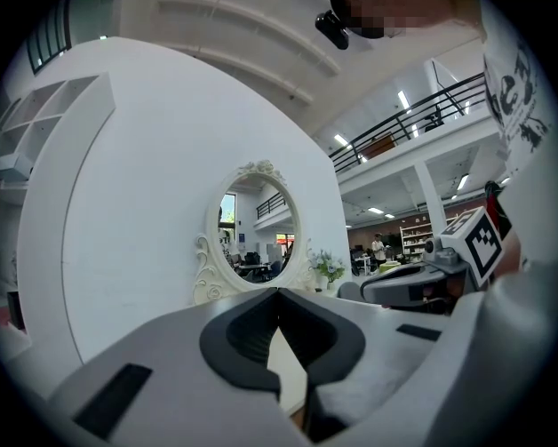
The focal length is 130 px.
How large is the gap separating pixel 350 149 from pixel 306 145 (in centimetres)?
298.6

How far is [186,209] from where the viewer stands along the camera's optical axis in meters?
0.492

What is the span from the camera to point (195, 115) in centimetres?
57.5

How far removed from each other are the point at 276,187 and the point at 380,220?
7242 millimetres

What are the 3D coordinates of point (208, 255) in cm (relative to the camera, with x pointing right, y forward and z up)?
(-28.1, 49.1, -12.8)

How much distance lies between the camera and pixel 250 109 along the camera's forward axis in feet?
2.721

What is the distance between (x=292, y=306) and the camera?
8.4cm

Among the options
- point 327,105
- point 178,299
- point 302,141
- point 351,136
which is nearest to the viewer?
point 178,299

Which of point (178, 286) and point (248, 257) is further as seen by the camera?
point (248, 257)

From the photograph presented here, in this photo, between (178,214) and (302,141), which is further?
(302,141)

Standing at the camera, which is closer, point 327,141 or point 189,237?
point 189,237

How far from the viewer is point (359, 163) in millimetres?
2970

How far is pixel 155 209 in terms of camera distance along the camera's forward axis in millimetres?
426

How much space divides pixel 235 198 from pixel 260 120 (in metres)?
0.698

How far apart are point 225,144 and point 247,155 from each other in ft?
0.454

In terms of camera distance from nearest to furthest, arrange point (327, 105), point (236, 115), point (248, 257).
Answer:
point (248, 257), point (236, 115), point (327, 105)

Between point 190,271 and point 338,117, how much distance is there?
17.606 ft

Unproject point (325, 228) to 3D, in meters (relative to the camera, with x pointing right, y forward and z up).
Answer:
(0.346, 0.967, -0.040)

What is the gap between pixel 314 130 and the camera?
402.6 cm

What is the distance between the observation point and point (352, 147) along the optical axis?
318.6 cm

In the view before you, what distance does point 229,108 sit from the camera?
2.366 feet

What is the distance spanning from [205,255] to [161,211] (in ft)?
0.854

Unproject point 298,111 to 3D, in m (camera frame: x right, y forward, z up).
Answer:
(0.718, 4.119, 4.170)
